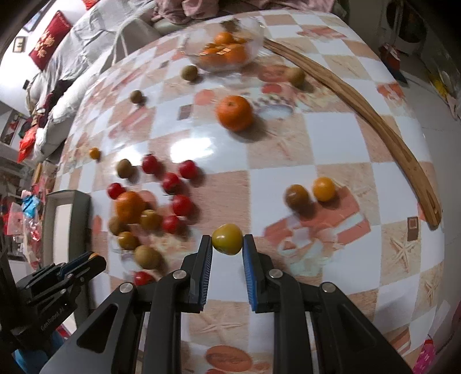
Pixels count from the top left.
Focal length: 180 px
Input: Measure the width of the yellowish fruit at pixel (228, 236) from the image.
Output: About 2.0 centimetres.
